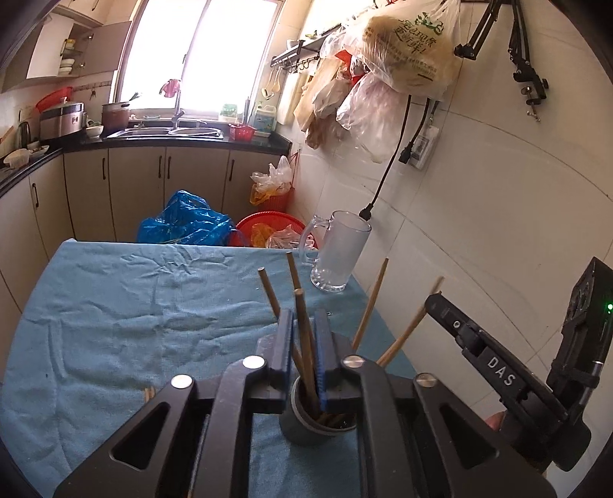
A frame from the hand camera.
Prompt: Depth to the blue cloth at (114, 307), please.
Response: Approx. 28.0 centimetres.

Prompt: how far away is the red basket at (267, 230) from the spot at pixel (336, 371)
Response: Approx. 85.5 centimetres.

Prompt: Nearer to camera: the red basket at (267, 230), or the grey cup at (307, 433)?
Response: The grey cup.

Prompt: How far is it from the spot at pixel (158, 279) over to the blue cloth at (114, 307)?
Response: Approx. 10.1 centimetres.

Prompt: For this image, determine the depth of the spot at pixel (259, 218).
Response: Approx. 89.2 centimetres.

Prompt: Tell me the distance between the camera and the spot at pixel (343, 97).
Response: Approx. 68.6 centimetres.

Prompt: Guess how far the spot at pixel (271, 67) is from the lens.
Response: Approx. 129.7 centimetres.

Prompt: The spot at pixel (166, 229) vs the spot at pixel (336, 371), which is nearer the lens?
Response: The spot at pixel (336, 371).

